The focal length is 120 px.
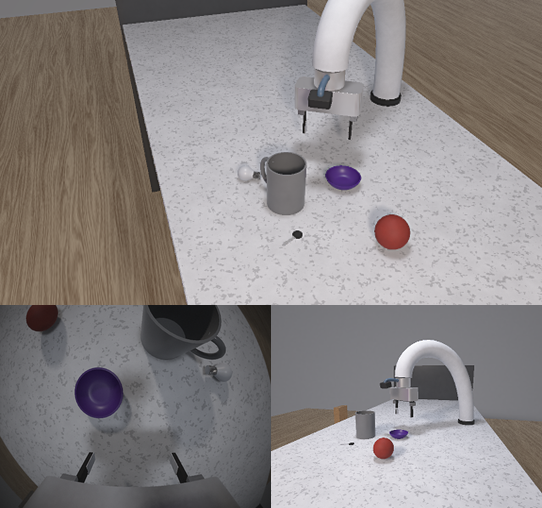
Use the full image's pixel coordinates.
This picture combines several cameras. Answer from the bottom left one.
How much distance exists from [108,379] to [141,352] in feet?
0.230

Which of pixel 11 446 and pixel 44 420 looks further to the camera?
pixel 11 446

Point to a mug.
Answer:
[181,320]

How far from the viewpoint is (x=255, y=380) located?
0.646 ft

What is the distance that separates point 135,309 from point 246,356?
264 mm

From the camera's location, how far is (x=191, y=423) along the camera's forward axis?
0.717 ft

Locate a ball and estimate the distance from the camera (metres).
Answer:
(41, 315), 0.124 metres

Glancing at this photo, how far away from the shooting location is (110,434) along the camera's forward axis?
224mm

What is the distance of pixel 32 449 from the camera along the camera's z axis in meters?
0.238

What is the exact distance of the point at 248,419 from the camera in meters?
0.218

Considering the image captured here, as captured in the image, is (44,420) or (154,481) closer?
(44,420)

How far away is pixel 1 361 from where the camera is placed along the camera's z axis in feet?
0.606

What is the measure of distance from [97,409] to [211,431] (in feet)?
0.755

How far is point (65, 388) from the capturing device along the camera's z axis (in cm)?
20.5

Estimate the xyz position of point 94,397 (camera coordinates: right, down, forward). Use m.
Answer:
(-0.070, -0.015, 0.205)

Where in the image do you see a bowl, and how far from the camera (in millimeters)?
[98,392], 203 millimeters

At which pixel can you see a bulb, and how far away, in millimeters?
(219, 371), 170 millimeters

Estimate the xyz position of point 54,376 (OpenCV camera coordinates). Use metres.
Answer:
(-0.156, -0.059, 0.200)

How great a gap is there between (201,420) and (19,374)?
1.384ft

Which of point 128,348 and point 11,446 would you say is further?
point 11,446

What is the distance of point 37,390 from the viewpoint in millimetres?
205
